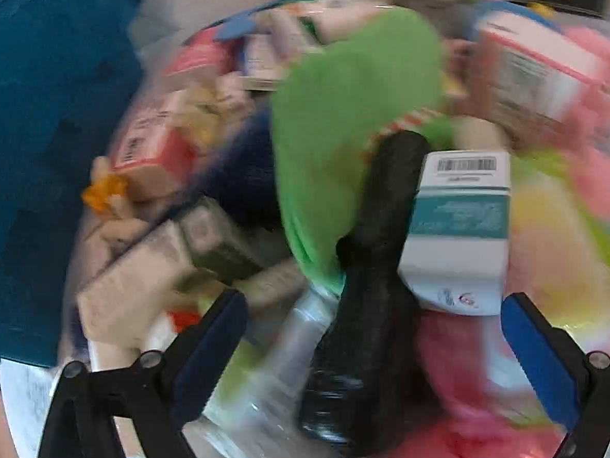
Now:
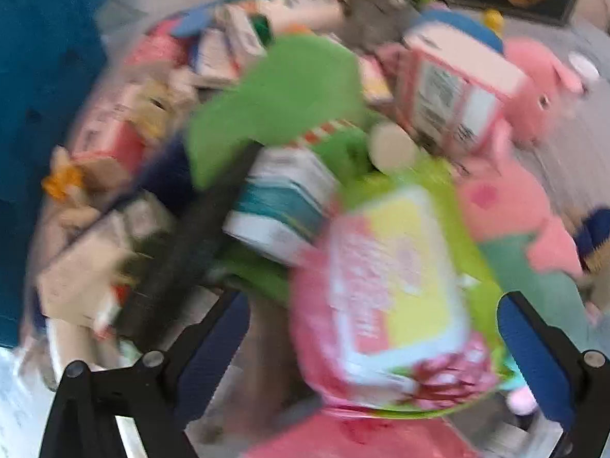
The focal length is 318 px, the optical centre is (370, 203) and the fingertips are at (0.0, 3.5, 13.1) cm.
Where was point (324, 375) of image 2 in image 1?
[461, 387]
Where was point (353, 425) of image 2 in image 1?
[464, 442]
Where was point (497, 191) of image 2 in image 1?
[589, 179]
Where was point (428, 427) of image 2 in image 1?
[541, 438]
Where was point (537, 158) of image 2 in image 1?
[608, 147]
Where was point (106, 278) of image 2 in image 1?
[162, 296]
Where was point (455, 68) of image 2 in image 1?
[534, 53]
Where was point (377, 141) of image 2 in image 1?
[467, 131]
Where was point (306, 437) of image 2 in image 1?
out of view
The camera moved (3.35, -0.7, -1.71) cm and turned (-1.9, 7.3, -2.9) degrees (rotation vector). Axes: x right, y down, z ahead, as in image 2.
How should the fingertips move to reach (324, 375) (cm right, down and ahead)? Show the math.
Match in image 1: (461, 387)
Lens distortion: too large to triangulate
Depth ≈ 14.4 cm
Right of the camera ≈ -2.4 cm
Down from the camera ≈ 8.7 cm
Offset = (right, down, depth) − fingertips = (-2.4, 8.7, 14.4) − (0.0, 3.5, 13.1) = (-2.4, 5.2, 1.3) cm
Between the fingers? no
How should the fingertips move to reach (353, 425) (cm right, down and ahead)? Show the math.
Match in image 1: (464, 442)
Lens distortion: too large to triangulate
Depth ≈ 14.5 cm
Right of the camera ≈ -1.0 cm
Down from the camera ≈ 12.3 cm
Offset = (right, down, depth) − fingertips = (-1.0, 12.3, 14.5) − (0.0, 3.5, 13.1) = (-1.0, 8.8, 1.4) cm
Between the fingers? no
